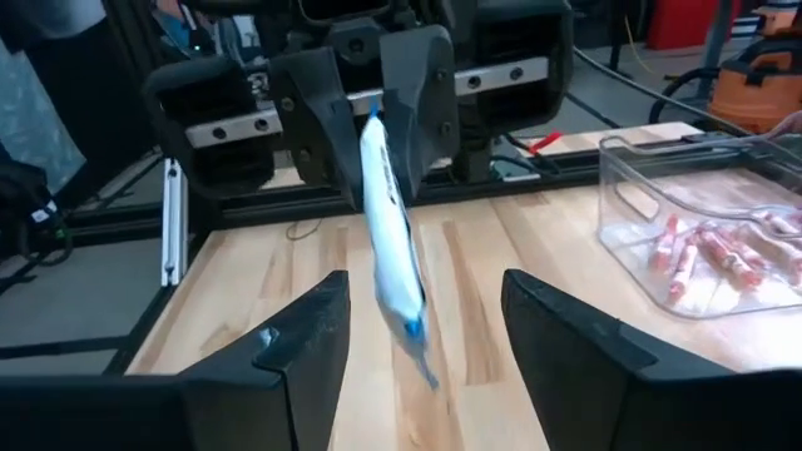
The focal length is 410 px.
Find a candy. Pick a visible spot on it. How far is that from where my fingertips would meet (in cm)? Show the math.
Where the fingertips would meet: at (437, 292), depth ≈ 10.9 cm
Candy: at (390, 238), depth ≈ 11.0 cm
Forward = object depth - fingertip depth = 11.0 - 10.9 = 0.1 cm
Right of the fingertips ≈ -1.3 cm
Down from the fingertips ≈ -1.4 cm
Total distance = sqrt(forward^2 + right^2 + down^2) = sqrt(0.1^2 + (-1.3)^2 + (-1.4)^2) = 1.9 cm
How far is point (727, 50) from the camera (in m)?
2.947
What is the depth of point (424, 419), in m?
0.285
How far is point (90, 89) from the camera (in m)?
2.725
